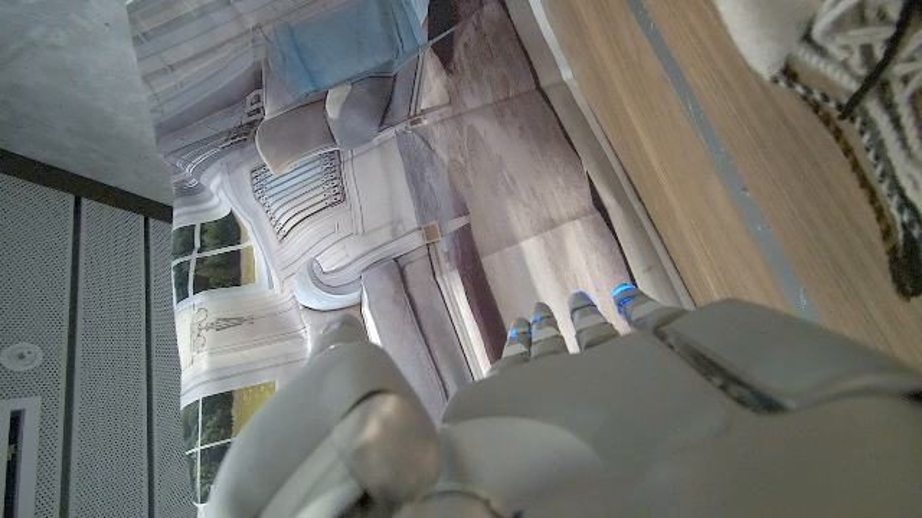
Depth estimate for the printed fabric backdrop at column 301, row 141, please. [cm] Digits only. 58
